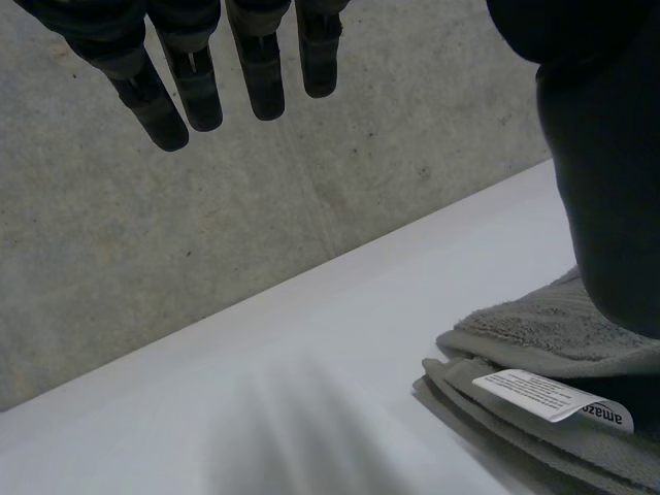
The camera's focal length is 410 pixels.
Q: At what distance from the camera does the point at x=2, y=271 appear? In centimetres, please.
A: 52.2 cm.
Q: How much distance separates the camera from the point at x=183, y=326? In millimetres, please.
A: 604 mm.
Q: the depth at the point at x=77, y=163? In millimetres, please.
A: 537 mm.
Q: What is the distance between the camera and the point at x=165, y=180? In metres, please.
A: 0.576 m.
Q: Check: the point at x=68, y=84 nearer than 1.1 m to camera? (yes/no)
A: Yes.
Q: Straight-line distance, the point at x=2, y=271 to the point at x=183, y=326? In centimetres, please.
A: 23.8 cm.
